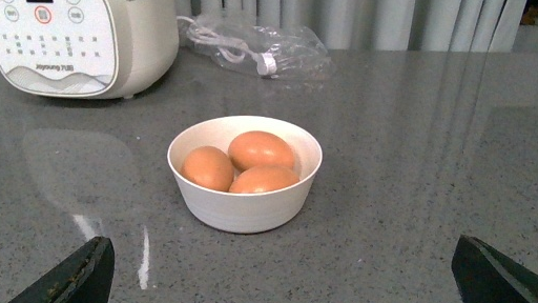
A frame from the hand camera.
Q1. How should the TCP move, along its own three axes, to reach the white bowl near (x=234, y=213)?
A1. Left 13 mm; down 114 mm; forward 159 mm.

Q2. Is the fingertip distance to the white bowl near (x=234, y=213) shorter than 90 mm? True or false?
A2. False.

